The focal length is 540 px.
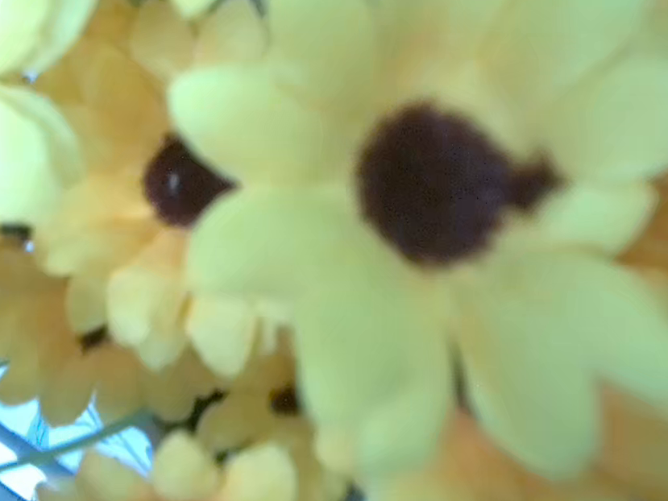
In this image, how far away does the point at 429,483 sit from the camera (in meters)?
0.066

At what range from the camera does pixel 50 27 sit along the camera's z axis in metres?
0.053

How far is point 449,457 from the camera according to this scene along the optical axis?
0.218ft

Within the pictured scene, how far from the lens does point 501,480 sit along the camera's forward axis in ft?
0.227
